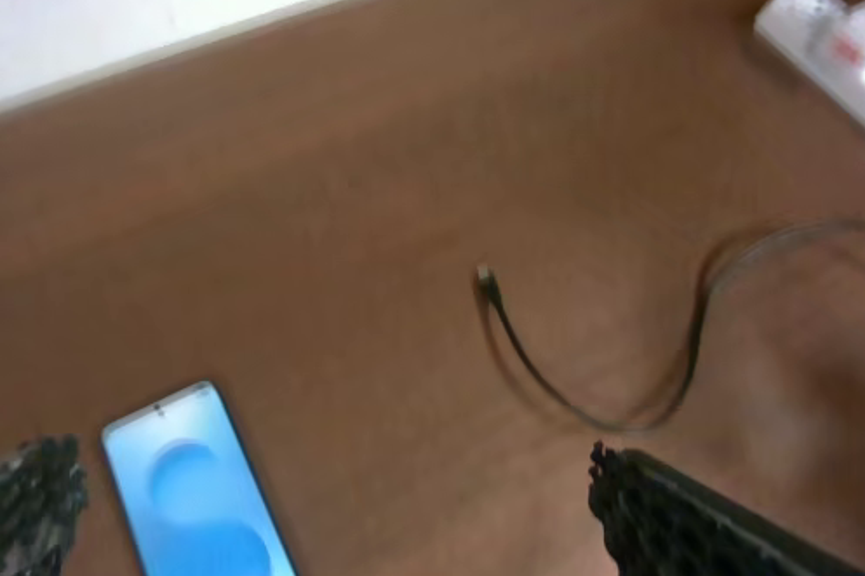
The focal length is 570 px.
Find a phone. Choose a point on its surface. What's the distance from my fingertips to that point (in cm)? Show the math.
Where the fingertips would meet: pixel (343, 474), depth ≈ 9.5 cm
Phone: pixel (206, 536), depth ≈ 31.9 cm
Forward = object depth - fingertip depth = 31.9 - 9.5 = 22.4 cm
Right of the fingertips ≈ -8.0 cm
Down from the fingertips ≈ 11.5 cm
Total distance = √(forward² + right² + down²) = √(22.4² + (-8.0)² + 11.5²) = 26.4 cm
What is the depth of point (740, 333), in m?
0.393
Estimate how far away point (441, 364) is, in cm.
37.6
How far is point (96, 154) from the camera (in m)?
0.441
